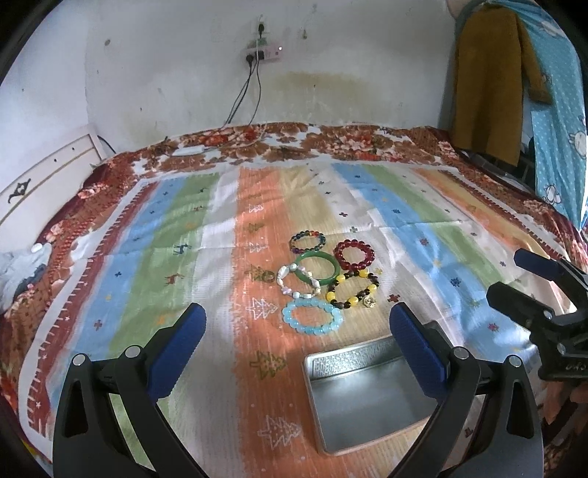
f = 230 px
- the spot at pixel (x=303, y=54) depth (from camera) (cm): 79
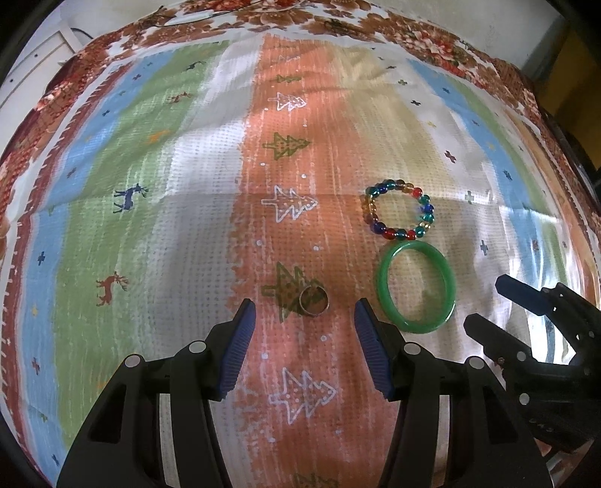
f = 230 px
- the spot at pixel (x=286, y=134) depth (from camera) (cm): 20
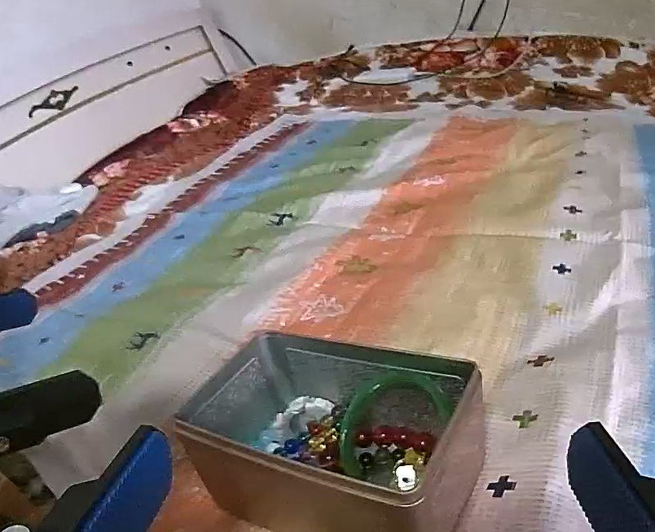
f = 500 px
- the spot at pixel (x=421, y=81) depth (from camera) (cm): 104
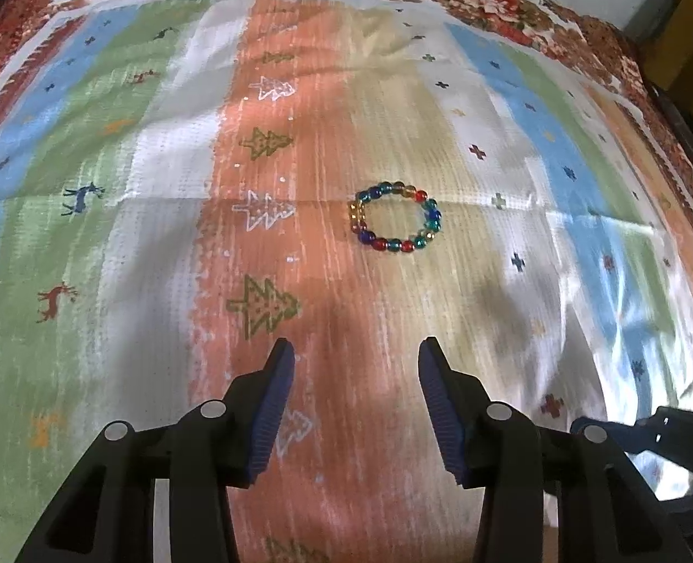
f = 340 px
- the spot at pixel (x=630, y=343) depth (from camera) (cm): 24
